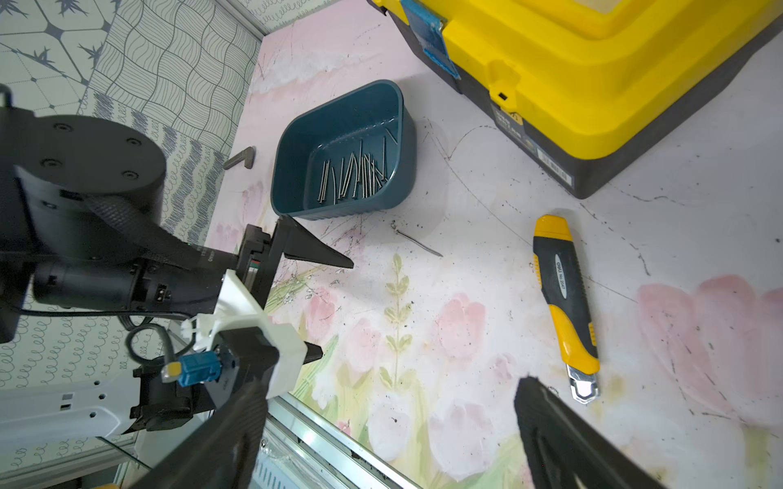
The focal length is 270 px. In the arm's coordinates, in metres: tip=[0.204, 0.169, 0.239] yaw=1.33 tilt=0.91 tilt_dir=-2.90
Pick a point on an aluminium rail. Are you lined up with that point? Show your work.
Aluminium rail: at (331, 436)
Spot straight below the gripper: (503, 356)
Error right in the image ≈ -0.237 m
Error up in the image ≈ -0.108 m
Image right, in the arm's axes = (cos(yaw), sin(yaw)) = (cos(1.33), sin(1.33)) = (0.238, 0.971)
Image up, in the arm's axes = (-sin(yaw), cos(yaw)) = (-0.971, 0.238)
Move = error right × image right + error up × image up = -0.237 × (0.238, 0.971) + (-0.108) × (-0.971, 0.238) = (0.048, -0.256) m
Target = tip + move = (0.204, 0.169) + (0.048, -0.256) = (0.252, -0.087) m
Length of the move = √(0.048² + (-0.256)²) = 0.260 m
Lined up (within 0.02 m)? 0.260 ≥ 0.02, so no
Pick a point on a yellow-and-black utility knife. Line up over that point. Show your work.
Yellow-and-black utility knife: at (563, 296)
Spot straight below the gripper: (503, 356)
Error right in the image ≈ 0.061 m
Error up in the image ≈ 0.051 m
Image right, in the arm's axes = (cos(yaw), sin(yaw)) = (cos(1.33), sin(1.33)) = (0.238, 0.971)
Image up, in the arm's axes = (-sin(yaw), cos(yaw)) = (-0.971, 0.238)
Move = error right × image right + error up × image up = 0.061 × (0.238, 0.971) + 0.051 × (-0.971, 0.238) = (-0.035, 0.071) m
Target = tip + move = (0.204, 0.169) + (-0.035, 0.071) = (0.169, 0.240) m
Length of the move = √((-0.035)² + 0.071²) = 0.079 m
Lined up before the move (within 0.02 m)? 0.079 ≥ 0.02, so no
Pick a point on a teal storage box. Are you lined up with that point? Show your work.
Teal storage box: at (339, 114)
Spot straight below the gripper: (503, 356)
Error right in the image ≈ -0.197 m
Error up in the image ≈ 0.327 m
Image right, in the arm's axes = (cos(yaw), sin(yaw)) = (cos(1.33), sin(1.33)) = (0.238, 0.971)
Image up, in the arm's axes = (-sin(yaw), cos(yaw)) = (-0.971, 0.238)
Move = error right × image right + error up × image up = -0.197 × (0.238, 0.971) + 0.327 × (-0.971, 0.238) = (-0.364, -0.113) m
Target = tip + move = (0.204, 0.169) + (-0.364, -0.113) = (-0.160, 0.056) m
Length of the move = √((-0.364)² + (-0.113)²) = 0.381 m
Lined up (within 0.02 m)? 0.381 ≥ 0.02, so no
